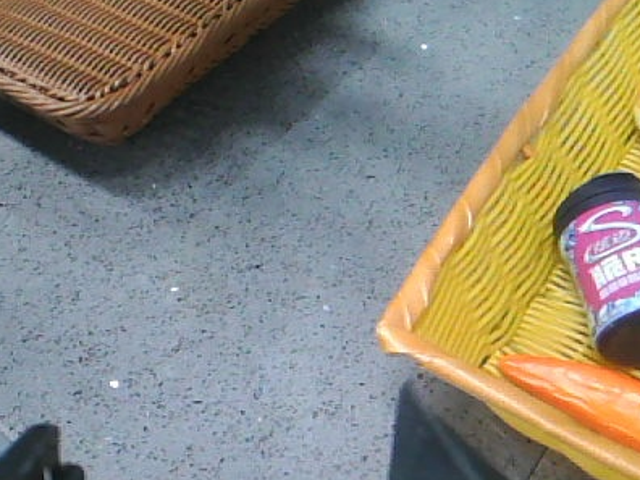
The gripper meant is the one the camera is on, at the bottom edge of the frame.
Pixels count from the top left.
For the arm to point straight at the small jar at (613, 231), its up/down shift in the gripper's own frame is 0.044 m down.
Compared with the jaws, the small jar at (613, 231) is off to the right.
